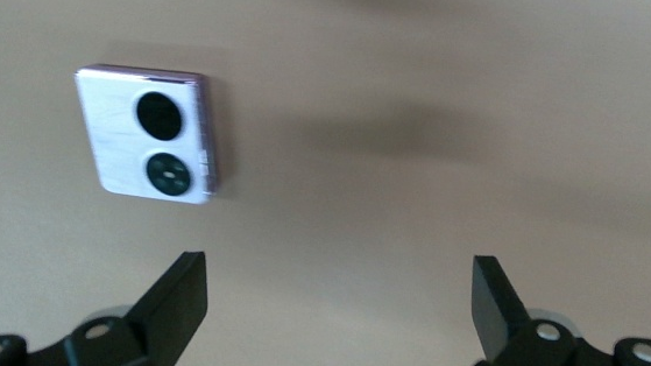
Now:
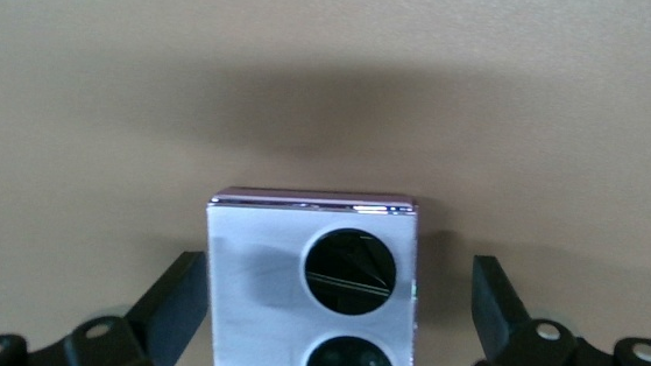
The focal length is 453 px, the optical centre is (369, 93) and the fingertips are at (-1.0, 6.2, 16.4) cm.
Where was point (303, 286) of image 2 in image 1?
[135, 123]
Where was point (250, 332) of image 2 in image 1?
[112, 147]
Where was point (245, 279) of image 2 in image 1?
[104, 117]
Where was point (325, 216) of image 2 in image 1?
[140, 83]
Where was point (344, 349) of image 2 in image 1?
[163, 159]
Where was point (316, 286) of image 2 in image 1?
[142, 123]
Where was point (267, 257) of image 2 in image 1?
[113, 105]
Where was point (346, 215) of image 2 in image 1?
[153, 83]
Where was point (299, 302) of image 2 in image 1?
[135, 132]
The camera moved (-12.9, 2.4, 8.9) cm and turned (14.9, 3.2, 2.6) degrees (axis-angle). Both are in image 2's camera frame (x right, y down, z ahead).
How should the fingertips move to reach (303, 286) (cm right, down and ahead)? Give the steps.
Same point in image 1: (135, 123)
Lens distortion: small
Corrected for the turn = (135, 123) rotated by (-14.9, -3.2, -2.6) degrees = (92, 262)
Shift in x = 92 − 303 = -211 px
Pixels from centre = 92 − 369 = -277 px
Depth = (focal length × move right − pixels from centre × move ahead) / shift = (453 × (-12.9) − (-277) × 8.9) / (-211) = (-5843.7 − (-2465.3)) / (-211) = -3378.4 / (-211) = 16.0 cm
Right of the camera = (x − centre x) × depth / focal length = (303 − 369) × 16.0 / 453 = -2.3 cm
Down from the camera = (y − centre y) × depth / focal length = (286 − 93) × 16.0 / 453 = 6.8 cm
From the fingertips = (right, down, depth) − fingertips = (-2.3, 6.8, 16.0) − (-1.0, 6.2, 16.4) = (-1.3, 0.6, -0.4) cm
Between the fingers? yes
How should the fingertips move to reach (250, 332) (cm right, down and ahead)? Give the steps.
Same point in image 1: (112, 147)
Lens distortion: small
Corrected for the turn = (112, 147) rotated by (-14.9, -3.2, -2.6) degrees = (62, 292)
Shift in x = 62 − 250 = -188 px
Pixels from centre = 62 − 369 = -307 px
Depth = (focal length × move right − pixels from centre × move ahead) / shift = (453 × (-12.9) − (-307) × 8.9) / (-188) = (-5843.7 − (-2732.3)) / (-188) = -3111.4 / (-188) = 16.6 cm
Right of the camera = (x − centre x) × depth / focal length = (250 − 369) × 16.6 / 453 = -4.4 cm
Down from the camera = (y − centre y) × depth / focal length = (332 − 93) × 16.6 / 453 = 8.8 cm
From the fingertips = (right, down, depth) − fingertips = (-4.4, 8.8, 16.6) − (-1.0, 6.2, 16.4) = (-3.4, 2.6, 0.2) cm
Between the fingers? no
